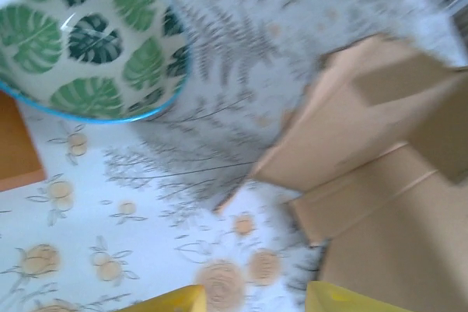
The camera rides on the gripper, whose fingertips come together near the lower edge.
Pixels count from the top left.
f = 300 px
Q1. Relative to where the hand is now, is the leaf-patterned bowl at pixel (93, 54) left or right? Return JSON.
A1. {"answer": "left"}

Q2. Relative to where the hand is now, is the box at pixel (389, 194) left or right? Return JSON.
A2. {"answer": "right"}

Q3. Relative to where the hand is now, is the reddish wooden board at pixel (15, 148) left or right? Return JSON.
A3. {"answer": "left"}

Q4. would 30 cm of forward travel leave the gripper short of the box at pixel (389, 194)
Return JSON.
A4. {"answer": false}

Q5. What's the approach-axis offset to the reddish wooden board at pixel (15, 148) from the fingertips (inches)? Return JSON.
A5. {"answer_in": 3.8}

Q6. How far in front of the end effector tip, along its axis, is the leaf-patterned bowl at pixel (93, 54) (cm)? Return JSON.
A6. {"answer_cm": 16.8}

